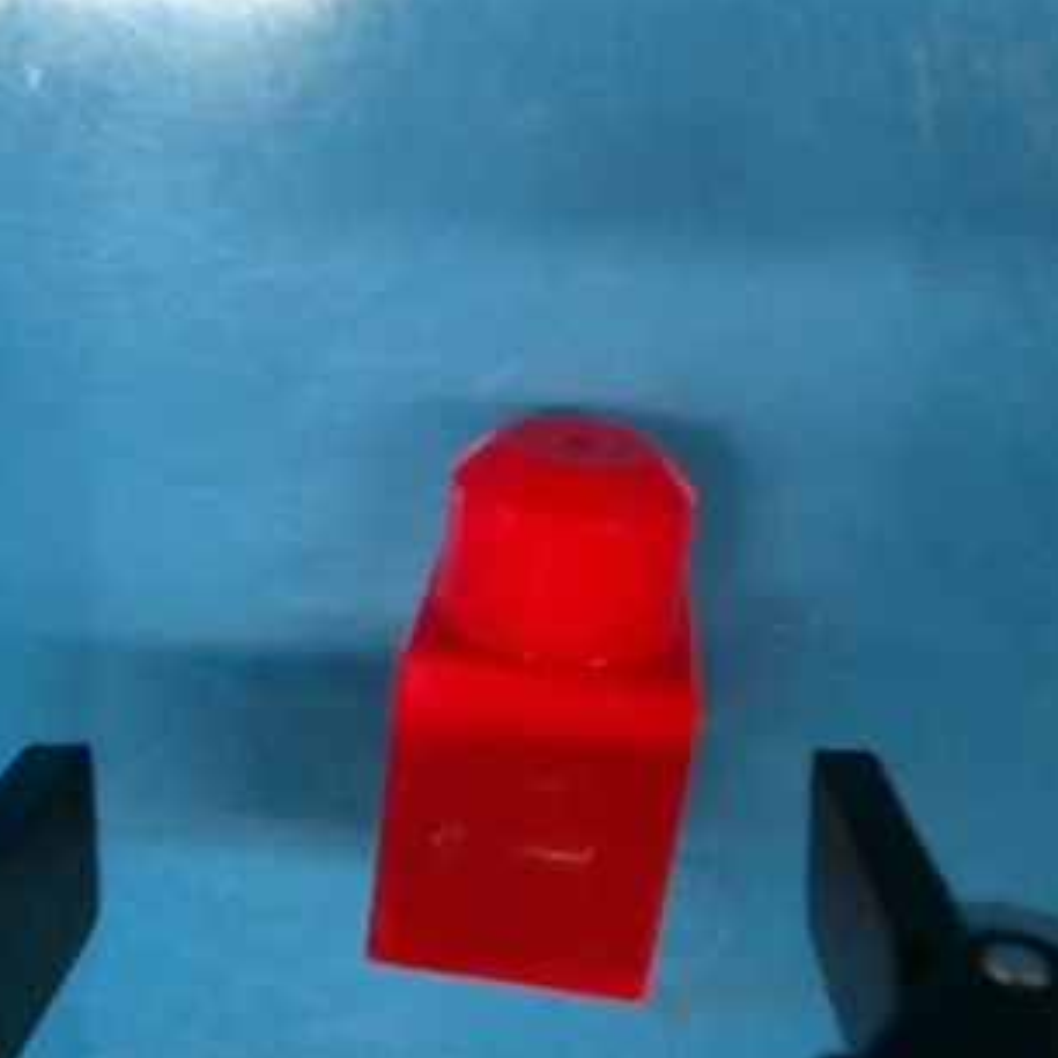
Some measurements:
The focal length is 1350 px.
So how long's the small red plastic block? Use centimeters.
about 6.1 cm
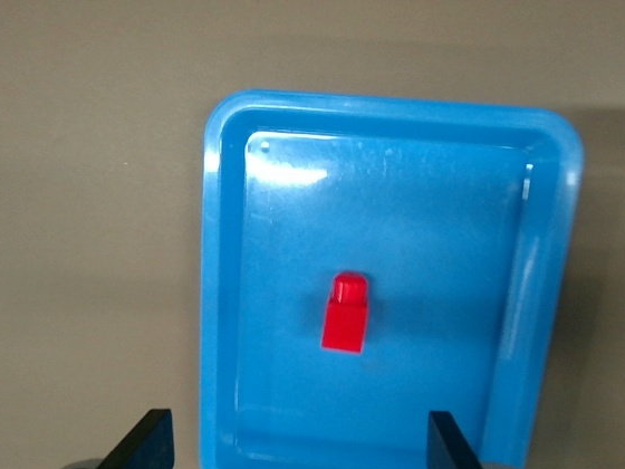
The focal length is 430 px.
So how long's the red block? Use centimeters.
about 6.0 cm
